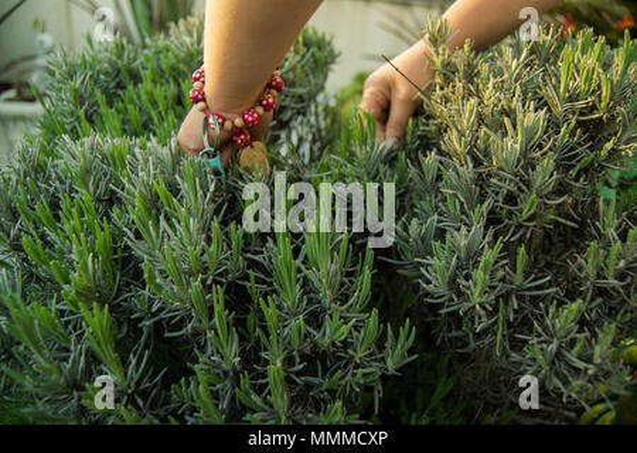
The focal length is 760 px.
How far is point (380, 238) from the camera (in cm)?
52.2
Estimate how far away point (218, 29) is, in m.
0.471
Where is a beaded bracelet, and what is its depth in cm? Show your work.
Pixel: (239, 123)
Edge pixels: (201, 67), (265, 170)
Size in the image = √((265 - 201)² + (170 - 67)²) = 121 px
Real size ≈ 8.5 cm
Distance = focal length × real size / size in the image = 760 × 8.5 / 121 = 53.4 cm
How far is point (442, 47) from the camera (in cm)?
53.7
